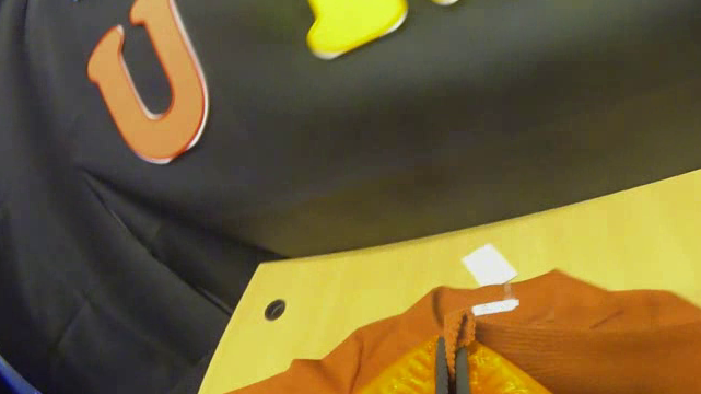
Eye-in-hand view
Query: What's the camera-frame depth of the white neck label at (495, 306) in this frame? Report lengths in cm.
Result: 39.3
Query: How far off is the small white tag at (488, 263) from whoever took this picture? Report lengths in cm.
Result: 45.5
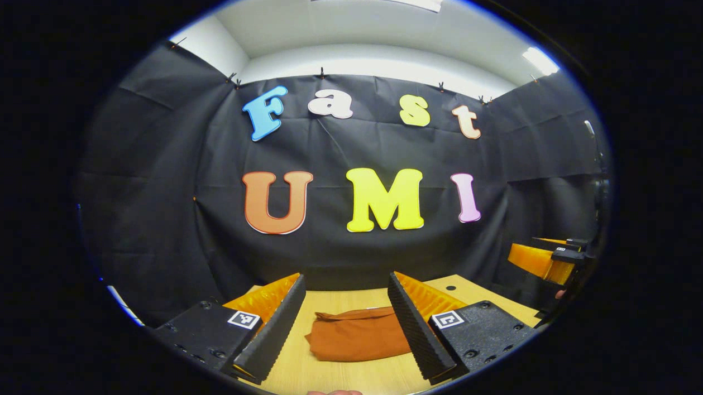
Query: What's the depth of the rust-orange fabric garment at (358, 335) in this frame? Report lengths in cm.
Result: 35.3
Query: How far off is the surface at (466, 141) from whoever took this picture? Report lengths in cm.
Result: 80.3
